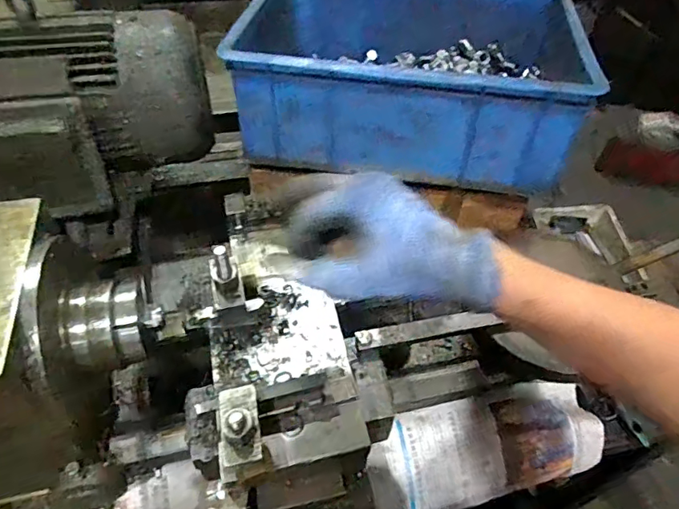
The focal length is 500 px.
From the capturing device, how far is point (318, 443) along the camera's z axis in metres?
0.387

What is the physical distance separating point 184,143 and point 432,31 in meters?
0.407

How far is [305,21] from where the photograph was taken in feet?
2.496

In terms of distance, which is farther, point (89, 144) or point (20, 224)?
point (89, 144)

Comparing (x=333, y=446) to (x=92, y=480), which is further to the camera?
(x=92, y=480)

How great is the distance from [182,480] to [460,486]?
0.954ft

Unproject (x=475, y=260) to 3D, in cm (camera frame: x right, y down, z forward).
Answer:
(8.0, 0.3, 29.0)

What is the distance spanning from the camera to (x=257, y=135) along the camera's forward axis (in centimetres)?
59.0

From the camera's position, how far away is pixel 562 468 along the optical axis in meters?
0.552

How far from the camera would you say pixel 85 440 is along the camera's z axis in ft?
1.512

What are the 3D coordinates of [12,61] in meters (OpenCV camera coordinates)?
(-0.355, -0.210, 0.557)

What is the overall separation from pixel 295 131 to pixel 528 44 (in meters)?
0.380

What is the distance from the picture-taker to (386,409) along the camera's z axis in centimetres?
46.6

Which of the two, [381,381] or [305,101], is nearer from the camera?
[381,381]

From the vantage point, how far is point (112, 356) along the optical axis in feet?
1.294

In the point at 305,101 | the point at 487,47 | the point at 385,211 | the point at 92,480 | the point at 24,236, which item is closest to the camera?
the point at 385,211

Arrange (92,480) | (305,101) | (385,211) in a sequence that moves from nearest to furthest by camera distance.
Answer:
(385,211) < (92,480) < (305,101)

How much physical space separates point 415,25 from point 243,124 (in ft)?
1.136

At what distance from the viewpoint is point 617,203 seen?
228.9 centimetres

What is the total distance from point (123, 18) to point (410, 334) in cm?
50.6

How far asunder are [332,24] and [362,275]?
0.600 meters

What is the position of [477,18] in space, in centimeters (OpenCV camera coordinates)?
(20.1, -34.4, 71.9)

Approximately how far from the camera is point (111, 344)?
39.3 cm
